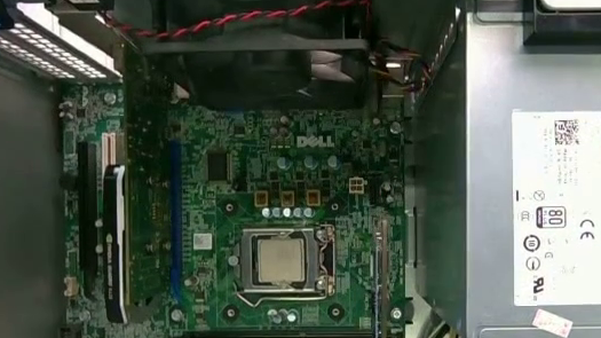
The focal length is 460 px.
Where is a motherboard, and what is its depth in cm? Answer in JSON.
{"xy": [224, 232], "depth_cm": 32.5}
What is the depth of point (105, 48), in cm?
25.6
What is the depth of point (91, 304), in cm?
32.5
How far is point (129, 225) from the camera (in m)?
0.254
